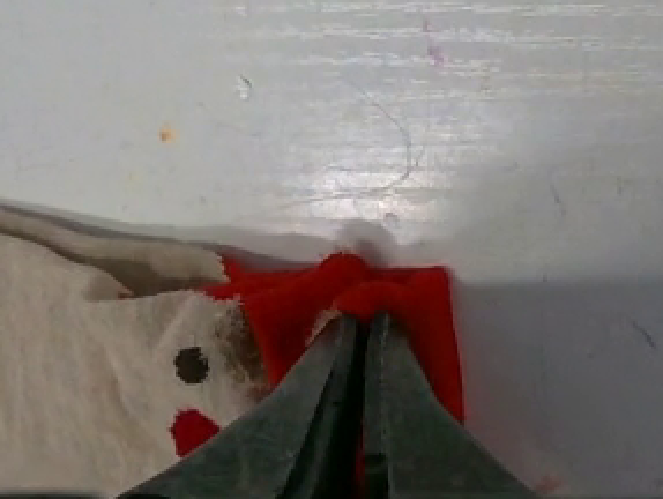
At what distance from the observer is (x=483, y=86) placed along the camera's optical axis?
0.441 ft

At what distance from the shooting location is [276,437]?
9.6 cm

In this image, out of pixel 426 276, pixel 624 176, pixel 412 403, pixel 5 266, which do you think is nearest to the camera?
pixel 412 403

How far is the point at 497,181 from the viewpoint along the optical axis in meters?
0.139

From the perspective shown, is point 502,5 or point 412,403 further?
point 502,5

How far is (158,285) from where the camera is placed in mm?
178

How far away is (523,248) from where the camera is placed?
0.462 feet

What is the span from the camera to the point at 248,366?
16.0cm

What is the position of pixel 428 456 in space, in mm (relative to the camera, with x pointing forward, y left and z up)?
(90, -10, -20)

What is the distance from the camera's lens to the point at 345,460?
0.098 m

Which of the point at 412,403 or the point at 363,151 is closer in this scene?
the point at 412,403

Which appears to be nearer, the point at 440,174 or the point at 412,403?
the point at 412,403

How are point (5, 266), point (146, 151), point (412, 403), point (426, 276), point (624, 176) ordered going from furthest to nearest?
point (5, 266), point (146, 151), point (426, 276), point (624, 176), point (412, 403)

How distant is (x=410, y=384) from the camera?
0.112 m

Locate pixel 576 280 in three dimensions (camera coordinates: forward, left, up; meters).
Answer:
(0.138, -0.038, -0.005)

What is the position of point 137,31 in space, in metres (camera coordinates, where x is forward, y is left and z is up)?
(0.165, 0.035, 0.039)

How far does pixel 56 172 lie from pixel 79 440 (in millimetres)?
59

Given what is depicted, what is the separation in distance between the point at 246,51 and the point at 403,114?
3.1 centimetres

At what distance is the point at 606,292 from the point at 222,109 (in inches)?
2.87

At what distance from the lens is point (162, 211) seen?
178 mm

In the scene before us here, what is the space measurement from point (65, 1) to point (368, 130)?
0.216 ft

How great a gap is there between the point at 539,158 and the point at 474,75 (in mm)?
16
